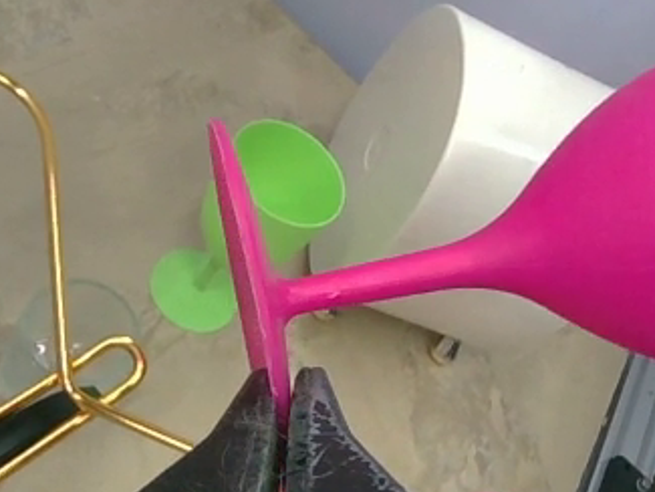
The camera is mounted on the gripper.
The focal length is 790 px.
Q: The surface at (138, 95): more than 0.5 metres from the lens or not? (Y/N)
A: Y
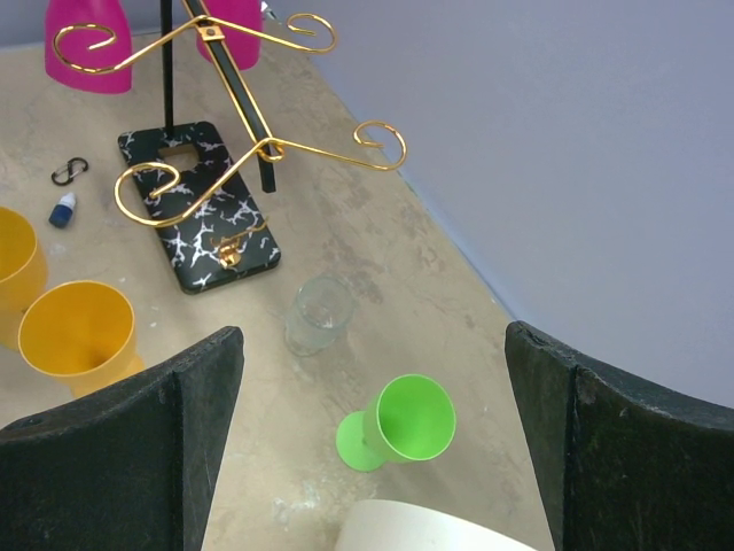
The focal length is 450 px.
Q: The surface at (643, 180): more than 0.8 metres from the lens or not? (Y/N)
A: N
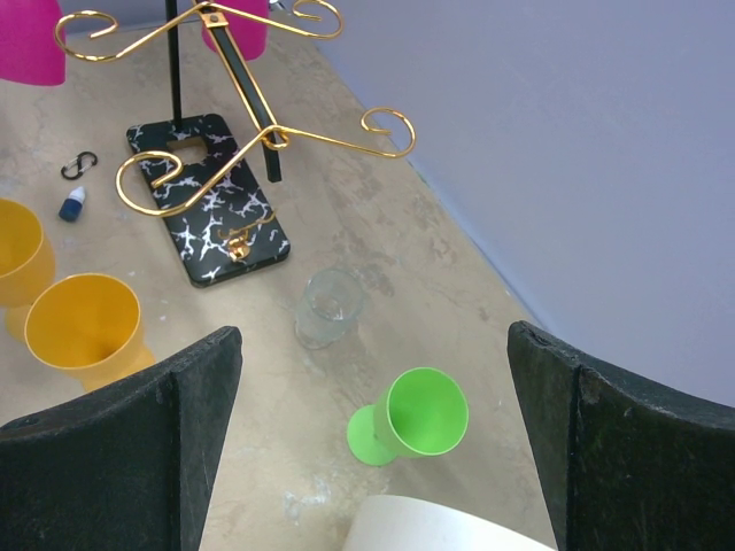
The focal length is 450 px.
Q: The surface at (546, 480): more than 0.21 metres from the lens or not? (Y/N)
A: N
